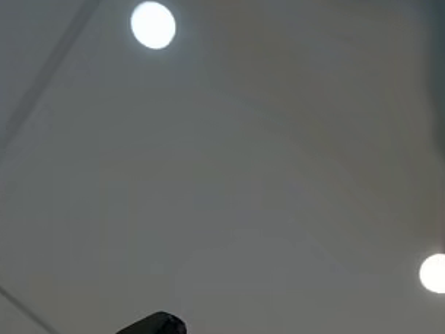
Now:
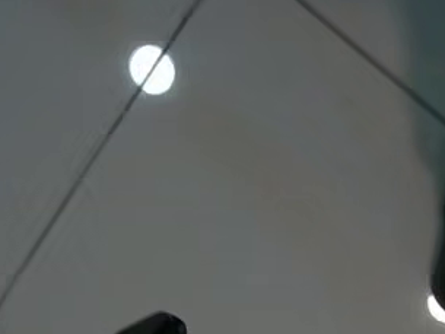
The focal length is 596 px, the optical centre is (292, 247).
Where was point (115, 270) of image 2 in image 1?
[99, 155]
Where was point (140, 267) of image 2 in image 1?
[124, 152]
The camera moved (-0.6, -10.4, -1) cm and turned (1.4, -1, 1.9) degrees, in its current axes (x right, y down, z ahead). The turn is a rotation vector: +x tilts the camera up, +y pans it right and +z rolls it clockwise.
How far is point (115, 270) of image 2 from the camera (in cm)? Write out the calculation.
Same point in image 1: (99, 155)
Lens distortion: small
Corrected for the turn = (99, 155) rotated by (-1.4, 1, -1.9) degrees = (108, 177)
Disparity in y = 177 - 270 = -93 px
Pixels from centre = 177 - 247 = -70 px
Depth = (focal length × move down - pixels from centre × move ahead) / disparity = (596 × (-10.4) - (-70) × (-1)) / (-93) = (-6198.4 - 70) / (-93) = -6268.4 / (-93) = 67.4 cm
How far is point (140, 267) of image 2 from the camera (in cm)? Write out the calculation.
Same point in image 1: (124, 152)
Lens distortion: small
Corrected for the turn = (124, 152) rotated by (-1.4, 1, -1.9) degrees = (133, 173)
Disparity in y = 173 - 267 = -94 px
Pixels from centre = 173 - 247 = -74 px
Depth = (focal length × move down - pixels from centre × move ahead) / disparity = (596 × (-10.4) - (-74) × (-1)) / (-94) = (-6198.4 - 74) / (-94) = -6272.4 / (-94) = 66.7 cm
